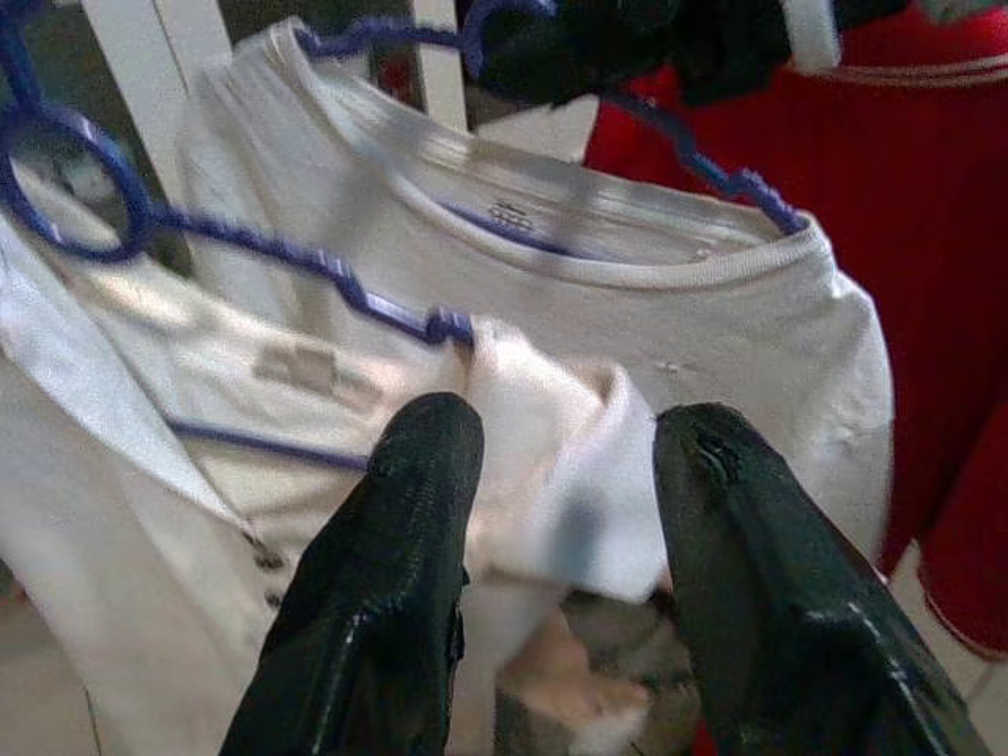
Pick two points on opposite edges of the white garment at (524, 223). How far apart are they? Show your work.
Actual size: about 33.6 cm
Edge pixels: (219, 66), (892, 413)
Size in pixels = sqrt((892 - 219)^2 + (413 - 66)^2) = 757 px
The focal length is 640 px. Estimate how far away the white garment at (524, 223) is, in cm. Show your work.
Depth = focal length * actual size / size in pixels = 640 * 33.6 / 757 = 28.4 cm
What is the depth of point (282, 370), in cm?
21.5
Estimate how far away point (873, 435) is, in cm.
29.7
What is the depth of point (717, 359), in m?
0.293
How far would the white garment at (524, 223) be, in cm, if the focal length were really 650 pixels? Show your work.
Depth = focal length * actual size / size in pixels = 650 * 33.6 / 757 = 28.9 cm
